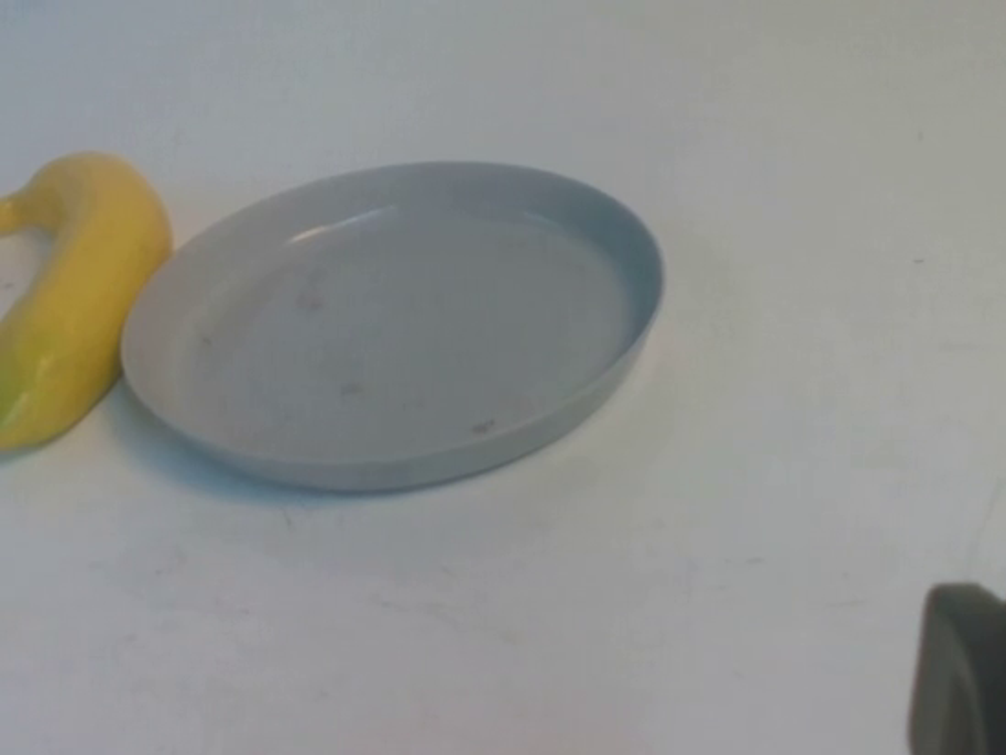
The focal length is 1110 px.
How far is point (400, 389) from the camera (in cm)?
38.7
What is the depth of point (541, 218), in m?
0.455
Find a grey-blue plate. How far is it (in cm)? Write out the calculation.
Location: (394, 321)
Endpoints: (122, 355), (658, 302)
Apparent size = sqrt((658 - 122)**2 + (355 - 302)**2) = 539 px
True size ~ 18.9 cm
Depth = focal length * true size / apparent size = 1110 * 18.9 / 539 = 38.9 cm
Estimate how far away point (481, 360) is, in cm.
39.5
